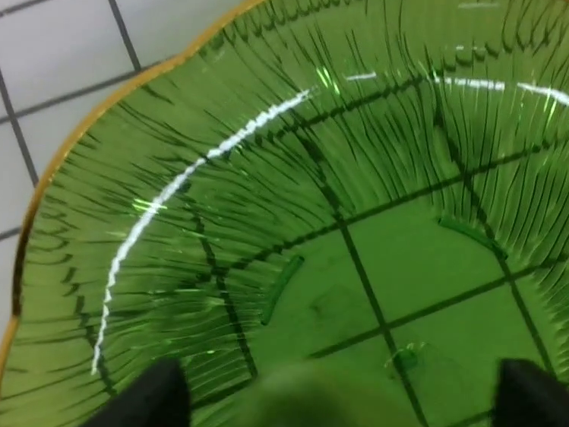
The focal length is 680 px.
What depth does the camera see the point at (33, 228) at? 20.8 centimeters
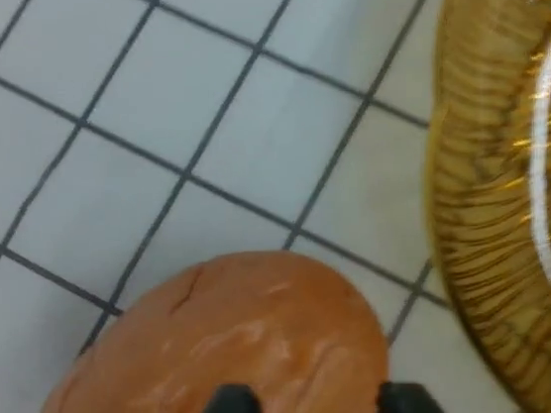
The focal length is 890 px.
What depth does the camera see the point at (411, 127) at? 27.6 centimeters
